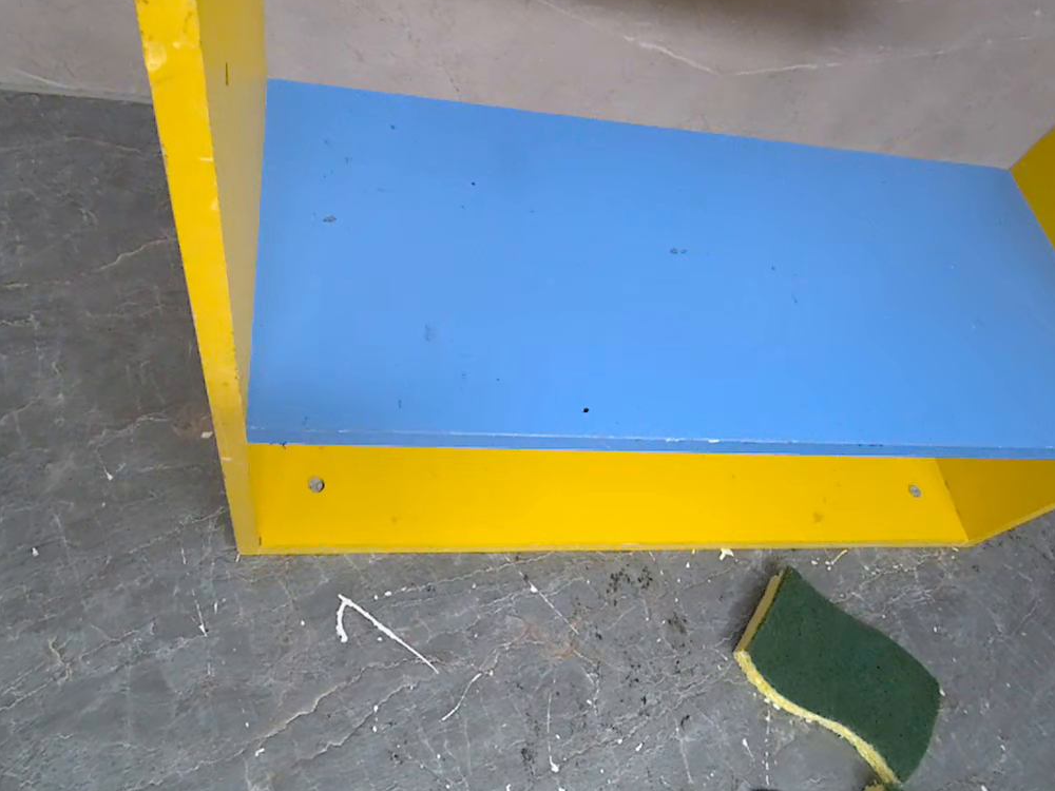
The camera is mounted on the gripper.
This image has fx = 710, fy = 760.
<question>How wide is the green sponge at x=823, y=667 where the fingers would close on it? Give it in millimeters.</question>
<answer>70</answer>
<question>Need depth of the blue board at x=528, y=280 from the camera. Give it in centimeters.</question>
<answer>35.3</answer>
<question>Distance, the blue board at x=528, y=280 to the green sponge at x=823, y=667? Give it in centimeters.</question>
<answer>28.2</answer>
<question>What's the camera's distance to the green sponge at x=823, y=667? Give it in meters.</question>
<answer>0.423</answer>
